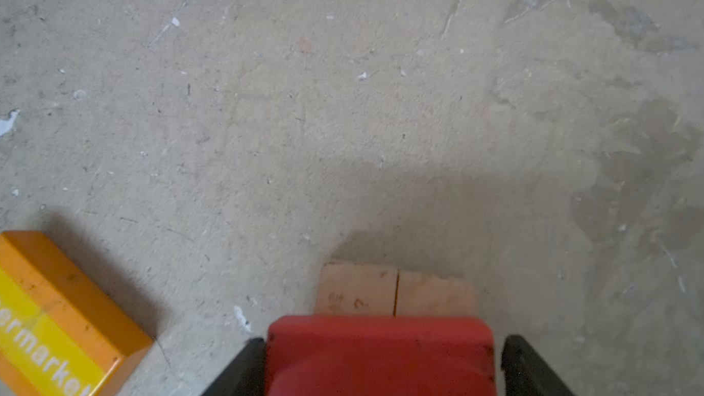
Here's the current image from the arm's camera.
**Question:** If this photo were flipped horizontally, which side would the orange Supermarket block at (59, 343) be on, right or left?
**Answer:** right

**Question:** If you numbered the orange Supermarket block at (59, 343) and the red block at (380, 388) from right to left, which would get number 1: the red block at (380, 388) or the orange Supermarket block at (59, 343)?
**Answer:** the red block

